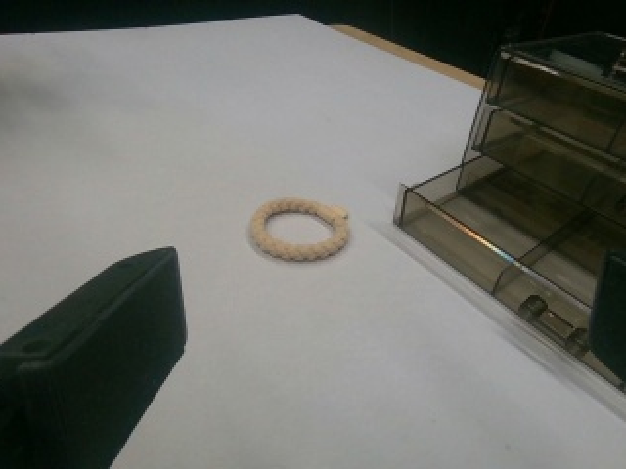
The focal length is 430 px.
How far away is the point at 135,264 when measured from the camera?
0.084 metres

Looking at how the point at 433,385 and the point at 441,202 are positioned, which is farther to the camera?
the point at 441,202

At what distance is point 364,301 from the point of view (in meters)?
0.218

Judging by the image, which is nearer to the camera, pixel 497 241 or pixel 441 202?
pixel 497 241

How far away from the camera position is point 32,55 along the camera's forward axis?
468 mm

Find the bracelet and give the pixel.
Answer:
(302, 229)

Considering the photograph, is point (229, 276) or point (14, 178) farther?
point (14, 178)

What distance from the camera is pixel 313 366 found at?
0.613 ft

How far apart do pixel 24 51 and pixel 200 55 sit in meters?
0.181

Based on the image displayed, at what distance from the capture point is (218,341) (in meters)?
0.195

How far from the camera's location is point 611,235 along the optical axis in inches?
9.20

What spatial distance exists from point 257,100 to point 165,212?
0.190 m

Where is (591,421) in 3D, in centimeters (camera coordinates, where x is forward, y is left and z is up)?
(17.1, -11.8, -7.9)

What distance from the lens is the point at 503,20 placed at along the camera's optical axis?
65.64 inches

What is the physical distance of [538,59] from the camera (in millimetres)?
229

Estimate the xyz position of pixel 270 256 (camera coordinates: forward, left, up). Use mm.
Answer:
(241, 23, -13)

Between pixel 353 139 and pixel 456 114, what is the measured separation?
13.0 centimetres

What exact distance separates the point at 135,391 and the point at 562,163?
24.6 centimetres
